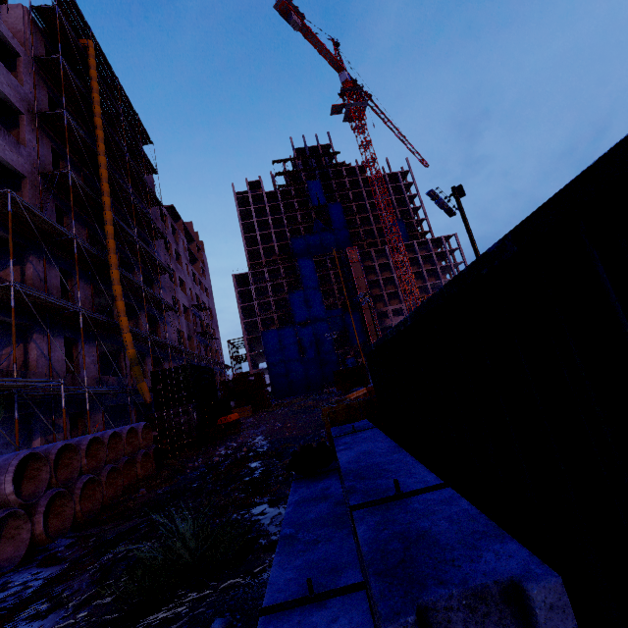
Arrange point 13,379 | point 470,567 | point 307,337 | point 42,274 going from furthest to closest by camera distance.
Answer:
point 307,337 → point 42,274 → point 13,379 → point 470,567

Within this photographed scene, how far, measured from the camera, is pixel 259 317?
7525cm

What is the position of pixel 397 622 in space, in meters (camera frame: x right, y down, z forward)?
(0.26, 0.95, 0.96)

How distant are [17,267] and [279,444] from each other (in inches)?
617

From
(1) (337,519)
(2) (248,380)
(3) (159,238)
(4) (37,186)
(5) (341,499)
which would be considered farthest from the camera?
(2) (248,380)

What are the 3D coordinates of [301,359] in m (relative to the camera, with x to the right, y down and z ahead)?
(-2.81, 10.47, 72.06)

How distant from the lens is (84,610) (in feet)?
14.8

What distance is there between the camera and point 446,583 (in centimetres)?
107

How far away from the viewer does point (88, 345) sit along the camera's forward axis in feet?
61.3

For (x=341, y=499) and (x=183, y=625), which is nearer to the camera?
(x=341, y=499)

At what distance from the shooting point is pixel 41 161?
17828 mm

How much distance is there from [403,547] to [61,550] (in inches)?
367

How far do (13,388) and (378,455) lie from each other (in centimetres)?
1315

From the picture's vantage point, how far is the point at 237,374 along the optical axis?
7194 centimetres

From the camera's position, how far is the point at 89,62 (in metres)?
21.9

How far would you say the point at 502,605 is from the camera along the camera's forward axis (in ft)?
3.34

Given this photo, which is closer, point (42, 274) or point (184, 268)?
point (42, 274)

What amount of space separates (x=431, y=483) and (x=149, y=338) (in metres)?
25.1

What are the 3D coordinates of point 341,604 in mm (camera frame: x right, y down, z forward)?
(145, 1506, 1625)

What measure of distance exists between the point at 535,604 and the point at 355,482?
1.37m

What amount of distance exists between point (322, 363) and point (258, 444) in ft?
189

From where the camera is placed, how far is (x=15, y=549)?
22.1 ft

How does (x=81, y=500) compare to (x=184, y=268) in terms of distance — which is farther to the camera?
(x=184, y=268)
